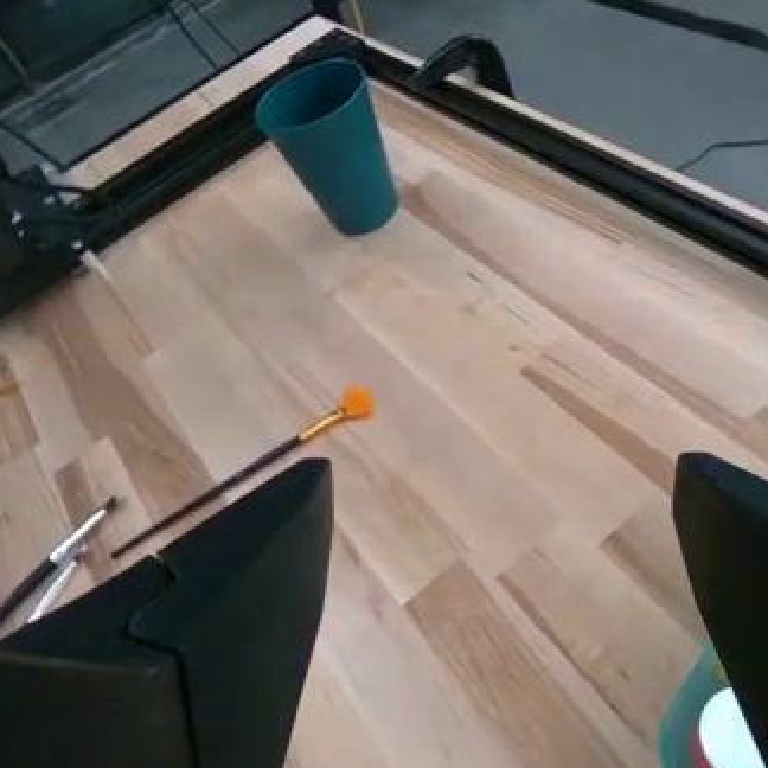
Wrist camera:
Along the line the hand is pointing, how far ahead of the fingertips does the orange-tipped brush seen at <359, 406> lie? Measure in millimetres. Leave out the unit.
333
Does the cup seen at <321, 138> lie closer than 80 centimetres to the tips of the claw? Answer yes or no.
Yes
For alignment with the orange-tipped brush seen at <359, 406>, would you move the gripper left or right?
left
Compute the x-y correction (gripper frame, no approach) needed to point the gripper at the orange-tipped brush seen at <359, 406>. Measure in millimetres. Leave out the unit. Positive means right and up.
(-63, -142)
